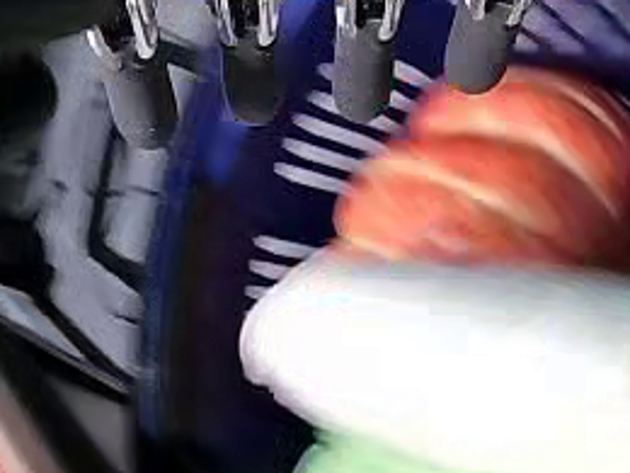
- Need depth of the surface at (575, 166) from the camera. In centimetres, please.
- About 32.6 centimetres from the camera.
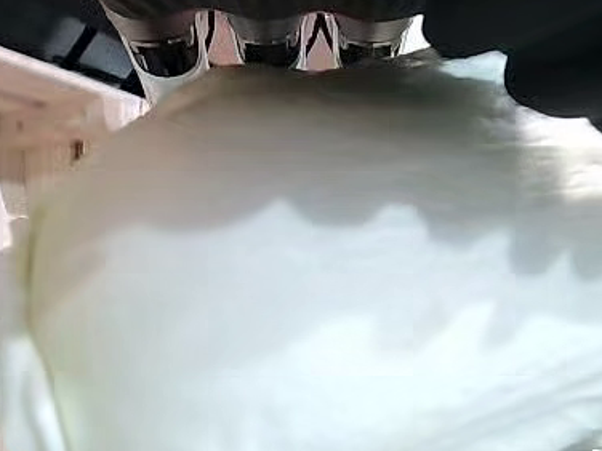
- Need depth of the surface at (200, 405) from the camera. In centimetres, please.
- About 7.3 centimetres from the camera.
